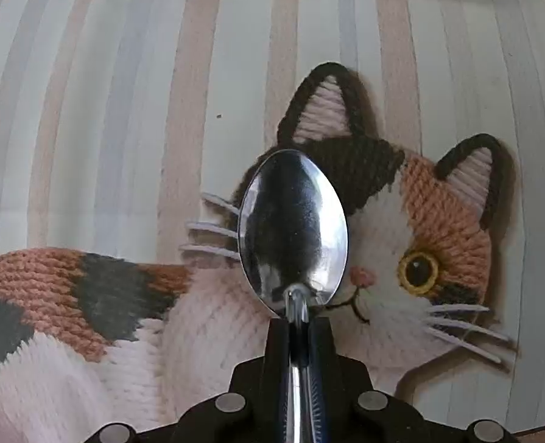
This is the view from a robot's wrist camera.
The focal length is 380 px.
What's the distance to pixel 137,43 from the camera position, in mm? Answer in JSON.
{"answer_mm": 140}
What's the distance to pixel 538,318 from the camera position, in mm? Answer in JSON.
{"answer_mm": 121}
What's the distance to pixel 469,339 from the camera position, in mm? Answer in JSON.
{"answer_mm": 122}
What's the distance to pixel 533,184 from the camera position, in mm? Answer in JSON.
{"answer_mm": 125}
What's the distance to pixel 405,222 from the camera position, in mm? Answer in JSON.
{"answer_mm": 127}
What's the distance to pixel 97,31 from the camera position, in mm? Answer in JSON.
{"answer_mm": 143}
